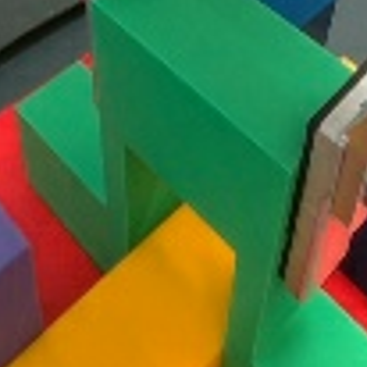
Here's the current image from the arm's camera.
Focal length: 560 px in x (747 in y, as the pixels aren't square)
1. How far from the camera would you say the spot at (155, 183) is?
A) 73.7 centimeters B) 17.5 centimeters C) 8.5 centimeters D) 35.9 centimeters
B
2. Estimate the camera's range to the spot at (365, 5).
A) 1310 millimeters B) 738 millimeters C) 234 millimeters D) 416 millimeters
D
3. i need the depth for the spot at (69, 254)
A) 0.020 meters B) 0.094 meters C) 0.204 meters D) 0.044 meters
C
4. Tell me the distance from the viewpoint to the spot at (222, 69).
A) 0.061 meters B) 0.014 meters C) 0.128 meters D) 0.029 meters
C
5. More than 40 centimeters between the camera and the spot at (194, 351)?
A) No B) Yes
A
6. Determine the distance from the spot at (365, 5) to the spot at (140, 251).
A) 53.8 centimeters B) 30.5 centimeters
B
